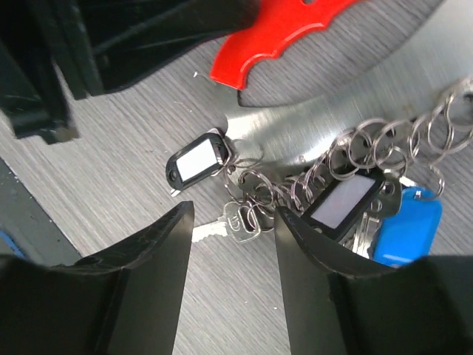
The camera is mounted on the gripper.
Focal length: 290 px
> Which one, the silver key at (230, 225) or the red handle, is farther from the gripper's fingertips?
red handle
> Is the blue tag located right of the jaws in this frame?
Yes
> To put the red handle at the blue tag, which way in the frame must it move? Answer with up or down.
down
